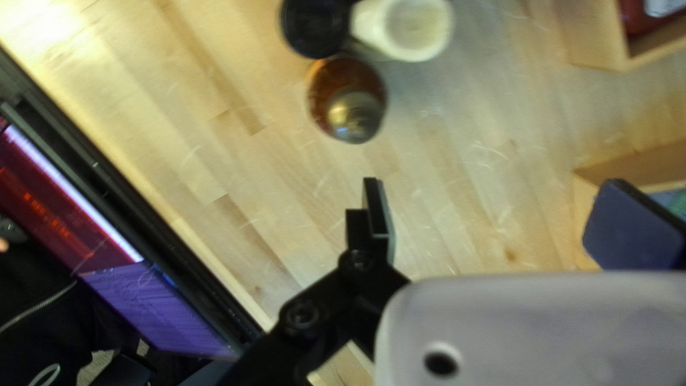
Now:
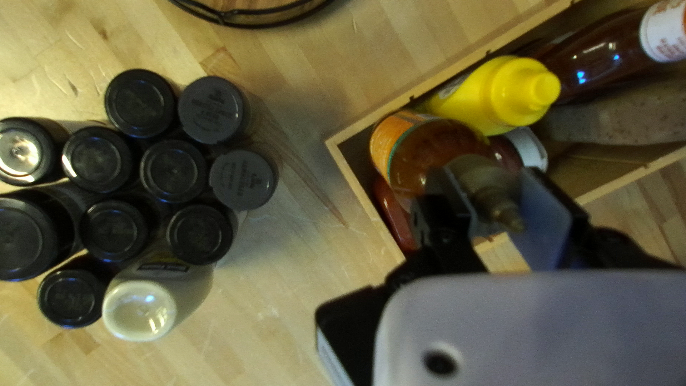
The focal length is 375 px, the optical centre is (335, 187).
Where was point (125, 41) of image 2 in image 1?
out of view
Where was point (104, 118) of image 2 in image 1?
out of view
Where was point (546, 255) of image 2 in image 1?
on the gripper
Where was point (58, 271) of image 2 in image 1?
out of view
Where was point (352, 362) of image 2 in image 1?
on the gripper
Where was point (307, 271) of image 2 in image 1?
[482, 69]
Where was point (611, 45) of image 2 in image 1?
out of view
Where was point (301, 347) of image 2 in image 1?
[458, 151]
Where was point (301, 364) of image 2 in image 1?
[453, 169]
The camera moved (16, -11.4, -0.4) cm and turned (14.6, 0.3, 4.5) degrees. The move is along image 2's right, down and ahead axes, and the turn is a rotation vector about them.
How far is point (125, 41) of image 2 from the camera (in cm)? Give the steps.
In image 1: out of view, so can't triangulate
Depth by eye ≈ 33.0 cm
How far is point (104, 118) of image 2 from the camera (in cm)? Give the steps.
In image 1: out of view, so can't triangulate
Depth by eye ≈ 33.7 cm
